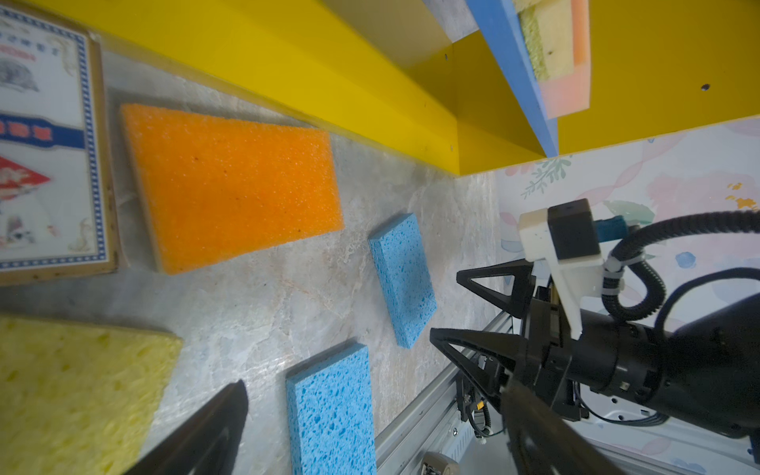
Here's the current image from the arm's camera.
For an observer way out past the blue sponge at 397,249 and the peach rectangular foam sponge at 238,185, facing the camera, which would be the background object, the blue sponge at 397,249 or the peach rectangular foam sponge at 238,185?

the peach rectangular foam sponge

To push the peach rectangular foam sponge at 238,185 closer to the blue sponge at 397,249, which way in the camera image should the gripper shove it, right or left?

right

If a cover slid in from the right edge of the image, would the blue sponge at 397,249 be hidden before or after the peach rectangular foam sponge at 238,185?

before

If both were identical tools, which would look smaller to this wrist camera, the blue sponge at 397,249 or the peach rectangular foam sponge at 238,185?

the blue sponge

